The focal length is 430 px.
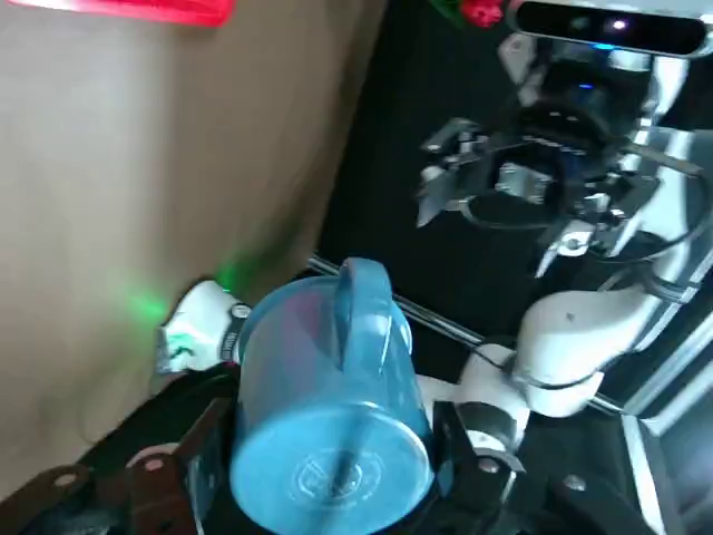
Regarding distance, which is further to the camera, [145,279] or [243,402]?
[145,279]

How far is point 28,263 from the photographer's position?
50.6 cm

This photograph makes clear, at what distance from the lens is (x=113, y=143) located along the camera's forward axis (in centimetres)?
54.1

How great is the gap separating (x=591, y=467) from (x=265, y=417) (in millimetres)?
1404

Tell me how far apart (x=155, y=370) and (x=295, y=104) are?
621 millimetres

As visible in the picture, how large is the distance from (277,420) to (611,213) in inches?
12.70

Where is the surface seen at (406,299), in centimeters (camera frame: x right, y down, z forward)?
(16.7, 9.0, 151.9)

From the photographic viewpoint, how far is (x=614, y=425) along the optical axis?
1.35 m

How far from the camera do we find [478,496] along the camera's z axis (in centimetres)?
8.7

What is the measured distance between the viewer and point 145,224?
0.66 m

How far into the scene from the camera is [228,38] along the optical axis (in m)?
0.65

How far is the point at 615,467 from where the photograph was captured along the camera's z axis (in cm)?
122.3

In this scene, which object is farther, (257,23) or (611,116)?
(257,23)

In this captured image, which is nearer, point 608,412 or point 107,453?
point 107,453

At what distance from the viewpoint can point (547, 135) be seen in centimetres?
33.4

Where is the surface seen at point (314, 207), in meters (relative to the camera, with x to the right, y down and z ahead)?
(-0.129, -0.195, 1.284)

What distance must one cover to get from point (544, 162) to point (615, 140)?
51 millimetres

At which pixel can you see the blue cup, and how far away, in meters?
[331, 415], 0.121 meters
